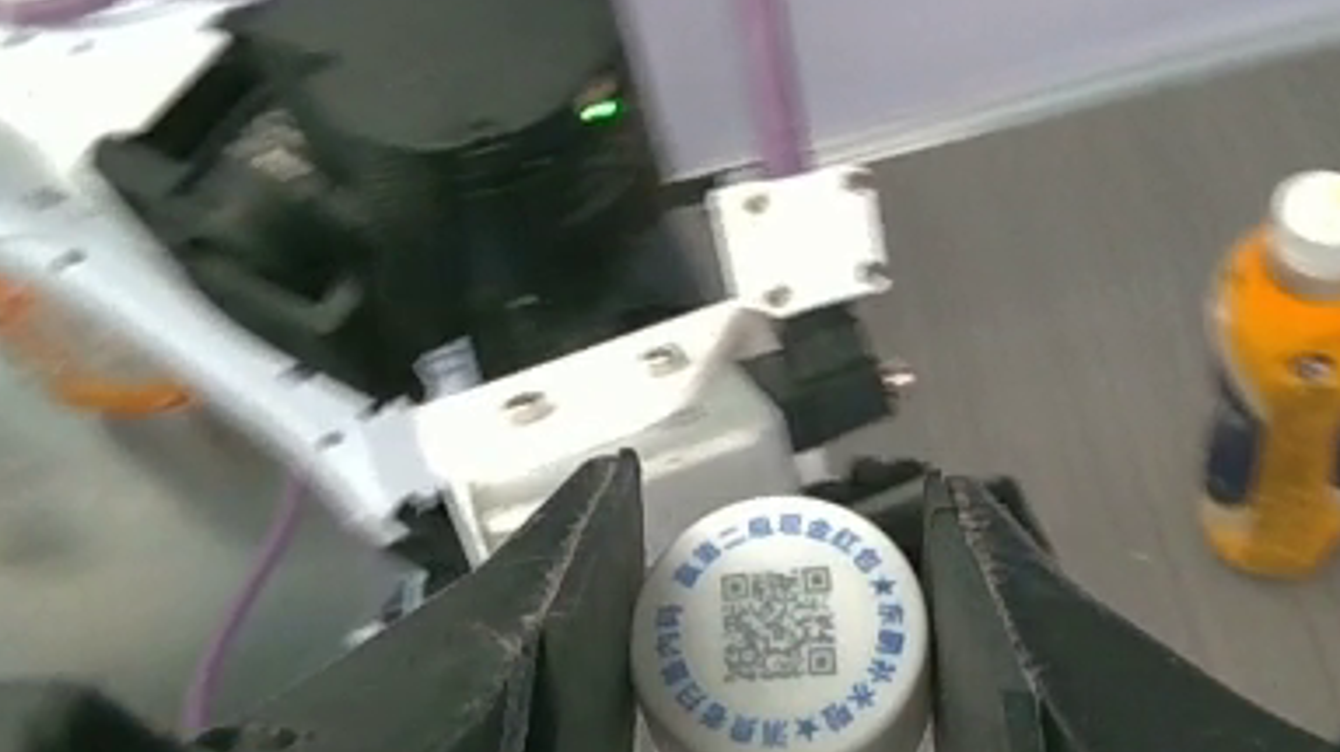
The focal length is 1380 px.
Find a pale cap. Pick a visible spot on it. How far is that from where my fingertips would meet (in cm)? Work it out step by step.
Where the fingertips would meet: pixel (790, 499), depth ≈ 14.9 cm
Pale cap: pixel (1324, 225), depth ≈ 41.8 cm
Forward = object depth - fingertip depth = 41.8 - 14.9 = 26.9 cm
Right of the fingertips ≈ 15.8 cm
Down from the fingertips ≈ -5.1 cm
Total distance = √(forward² + right² + down²) = √(26.9² + 15.8² + (-5.1)²) = 31.6 cm
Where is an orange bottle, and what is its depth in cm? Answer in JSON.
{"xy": [1296, 400], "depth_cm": 46.3}
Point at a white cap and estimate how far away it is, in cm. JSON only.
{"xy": [785, 627], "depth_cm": 12.6}
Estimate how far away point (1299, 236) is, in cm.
42.1
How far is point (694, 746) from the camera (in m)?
0.12
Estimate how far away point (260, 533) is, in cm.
71.0
